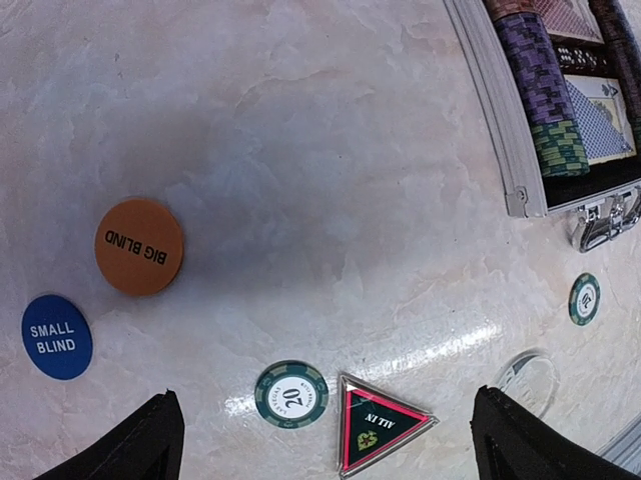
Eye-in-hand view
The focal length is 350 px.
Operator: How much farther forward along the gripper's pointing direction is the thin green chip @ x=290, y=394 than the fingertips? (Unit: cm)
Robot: 6.1 cm
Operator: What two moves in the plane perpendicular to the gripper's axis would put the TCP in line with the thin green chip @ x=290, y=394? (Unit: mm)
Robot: 17 mm to the left and 65 mm down
